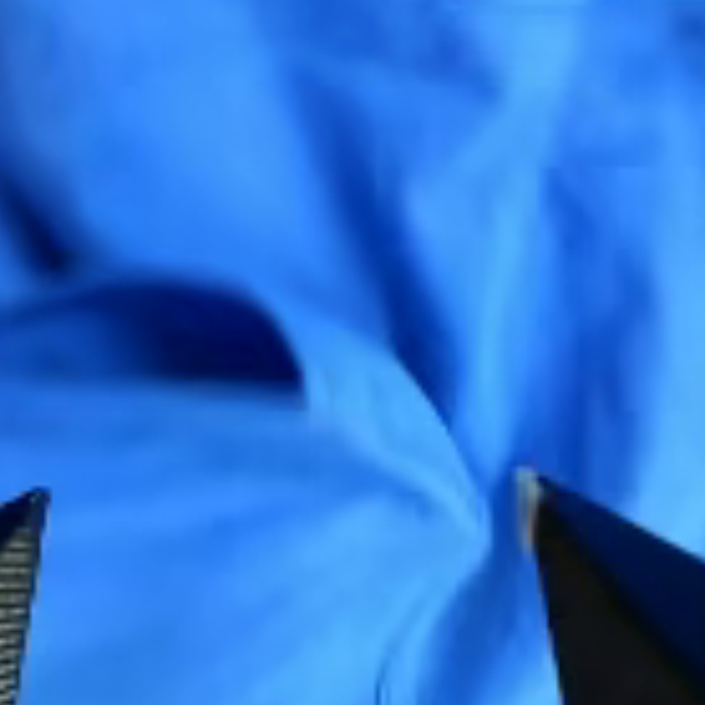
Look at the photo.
Give me the range from the camera to the surface at column 58, row 159. Use mm. Tell me briefly.
Answer:
Maybe 226 millimetres.
how far the surface at column 575, row 271 from the surface at column 235, row 469
Use mm. Tell me briefly.
Answer:
Roughly 88 millimetres.
At what distance from the camera does the surface at column 666, row 494 appear? Use mm. Tell me briefly.
Answer:
Its depth is about 298 millimetres.
Please tell me the depth of the surface at column 301, row 438 as seen from the camera. Use mm. Tell me briefly.
Answer:
I'd estimate 260 millimetres.
depth from camera for the surface at column 575, row 271
Use mm. Tell me briefly.
Answer:
Close to 278 millimetres.
What distance separates the surface at column 235, row 469 from the camera? Use mm. Tell me briefly.
Answer:
258 millimetres or so.
Checking: how far is the surface at column 555, row 281 from my camera right now? Use mm. Tell me briefly.
Answer:
278 millimetres.
